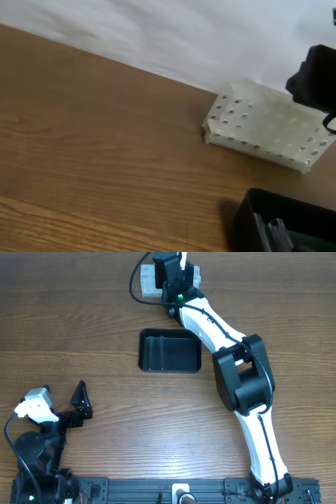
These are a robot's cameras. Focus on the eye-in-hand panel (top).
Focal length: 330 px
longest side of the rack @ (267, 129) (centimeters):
18.5
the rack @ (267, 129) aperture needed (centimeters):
10.4
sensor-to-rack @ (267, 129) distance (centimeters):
47.1
